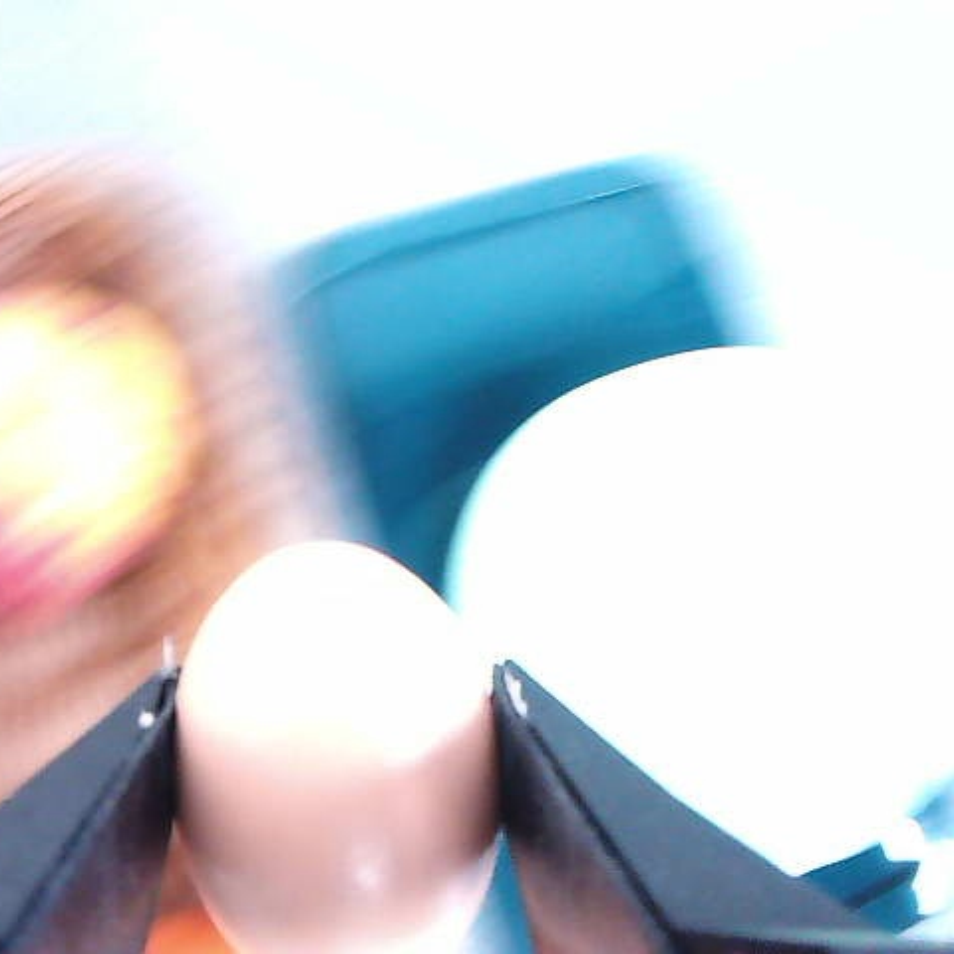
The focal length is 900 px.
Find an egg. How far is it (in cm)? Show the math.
Location: (340, 744)
Edge pixels: (177, 747), (493, 747)
Apparent size = 493 - 177 = 316 px
True size: about 3.8 cm
Depth = focal length * true size / apparent size = 900 * 3.8 / 316 = 10.8 cm
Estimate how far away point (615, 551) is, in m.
0.284
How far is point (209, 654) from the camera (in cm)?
11.0
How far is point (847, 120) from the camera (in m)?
0.363
